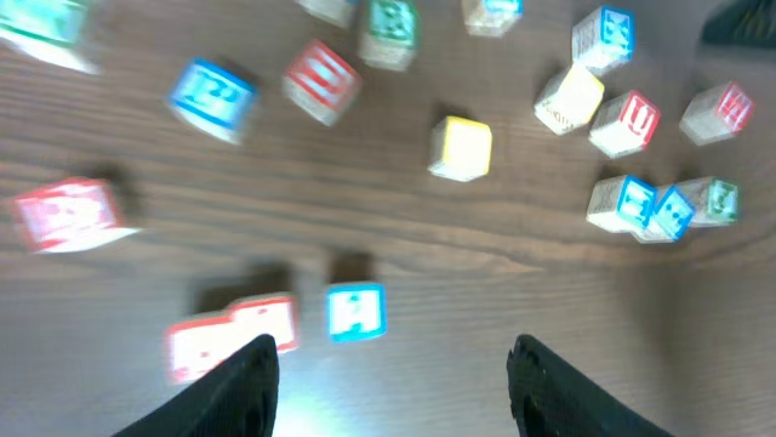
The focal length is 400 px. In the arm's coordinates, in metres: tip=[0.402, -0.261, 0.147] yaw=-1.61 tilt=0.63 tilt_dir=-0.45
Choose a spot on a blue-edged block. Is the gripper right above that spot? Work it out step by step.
Blue-edged block: pixel (354, 299)
Going straight down, the gripper lands at: (318, 299)
Gap right in the picture ≈ 0.017 m
Gap up in the picture ≈ 0.003 m
Picture right, in the arm's axes = (cos(yaw), sin(yaw)) = (cos(-1.61), sin(-1.61)) = (-0.039, -0.999)
Picture up, in the arm's axes = (-sin(yaw), cos(yaw)) = (0.999, -0.039)
Move = gap right * picture right + gap up * picture up = 0.017 * (-0.039, -0.999) + 0.003 * (0.999, -0.039) = (0.002, -0.017) m
Target = tip + move = (0.402, -0.261) + (0.002, -0.017) = (0.404, -0.278) m
Distance to move = sqrt(0.002^2 + (-0.017)^2) = 0.017 m
Lined up (within 0.02 m)? 0.017 < 0.02, so yes
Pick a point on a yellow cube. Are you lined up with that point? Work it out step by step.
Yellow cube: pixel (462, 138)
Going straight down, the gripper lands at: (318, 299)
Gap right in the picture ≈ 0.082 m
Gap up in the picture ≈ 0.100 m
Picture right, in the arm's axes = (cos(yaw), sin(yaw)) = (cos(-1.61), sin(-1.61)) = (-0.039, -0.999)
Picture up, in the arm's axes = (-sin(yaw), cos(yaw)) = (0.999, -0.039)
Move = gap right * picture right + gap up * picture up = 0.082 * (-0.039, -0.999) + 0.100 * (0.999, -0.039) = (0.097, -0.086) m
Target = tip + move = (0.402, -0.261) + (0.097, -0.086) = (0.499, -0.347) m
Distance to move = sqrt(0.097^2 + (-0.086)^2) = 0.130 m
Lined up (within 0.02 m)? 0.130 >= 0.02, so no
